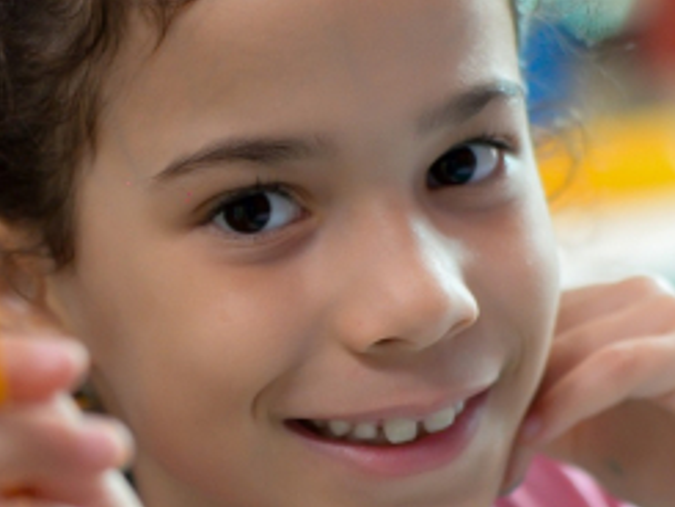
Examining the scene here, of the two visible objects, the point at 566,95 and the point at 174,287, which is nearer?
the point at 174,287

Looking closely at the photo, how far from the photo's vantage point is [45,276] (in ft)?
1.87

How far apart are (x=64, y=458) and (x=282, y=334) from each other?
0.39 ft

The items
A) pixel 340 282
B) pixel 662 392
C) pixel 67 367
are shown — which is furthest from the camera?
pixel 662 392

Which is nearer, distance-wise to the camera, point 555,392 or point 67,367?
point 67,367

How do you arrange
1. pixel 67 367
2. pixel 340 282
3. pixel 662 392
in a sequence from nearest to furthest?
pixel 67 367 < pixel 340 282 < pixel 662 392

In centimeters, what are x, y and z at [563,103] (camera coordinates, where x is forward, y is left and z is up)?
(68, -8, 5)

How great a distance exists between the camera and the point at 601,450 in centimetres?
66

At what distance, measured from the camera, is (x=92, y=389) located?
0.55 meters

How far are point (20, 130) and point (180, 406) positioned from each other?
0.31 feet

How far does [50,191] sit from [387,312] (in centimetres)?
12

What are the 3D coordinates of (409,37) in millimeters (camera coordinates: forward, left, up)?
(518, -19, 60)

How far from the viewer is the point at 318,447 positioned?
546 millimetres

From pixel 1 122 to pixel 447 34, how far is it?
0.13m

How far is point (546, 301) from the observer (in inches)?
22.3

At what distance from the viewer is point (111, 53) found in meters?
0.54

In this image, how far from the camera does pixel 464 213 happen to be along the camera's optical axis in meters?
0.53

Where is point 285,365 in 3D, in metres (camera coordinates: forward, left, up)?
(0.52, 0.01, -0.03)

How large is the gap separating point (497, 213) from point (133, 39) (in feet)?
0.38

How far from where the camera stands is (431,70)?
52 centimetres

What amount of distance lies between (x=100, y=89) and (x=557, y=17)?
194 mm

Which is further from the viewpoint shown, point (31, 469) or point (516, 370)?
point (516, 370)

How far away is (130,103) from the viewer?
532 mm
